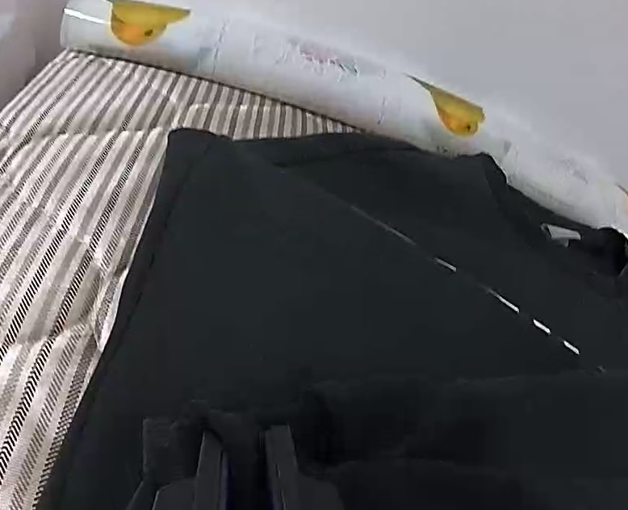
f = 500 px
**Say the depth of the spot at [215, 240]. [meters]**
0.191 meters

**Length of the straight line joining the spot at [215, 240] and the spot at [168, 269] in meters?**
0.025 meters

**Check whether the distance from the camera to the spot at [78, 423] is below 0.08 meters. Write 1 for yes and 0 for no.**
0

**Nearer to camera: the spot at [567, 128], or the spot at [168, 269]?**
the spot at [168, 269]

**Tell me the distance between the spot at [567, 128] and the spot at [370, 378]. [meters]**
0.353 meters

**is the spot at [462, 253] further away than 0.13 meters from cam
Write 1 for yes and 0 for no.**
1

